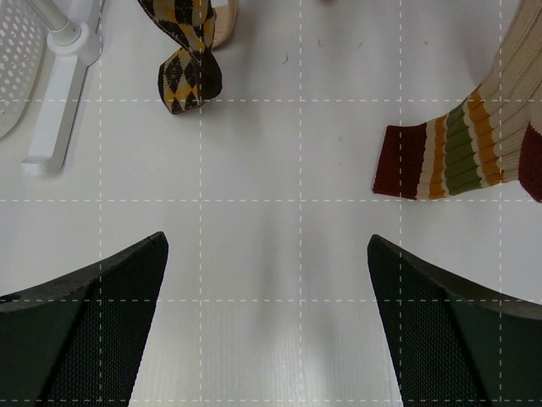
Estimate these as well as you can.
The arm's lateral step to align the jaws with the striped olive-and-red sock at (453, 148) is 6in right.
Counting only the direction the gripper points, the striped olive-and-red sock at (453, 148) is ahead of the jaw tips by 5in.
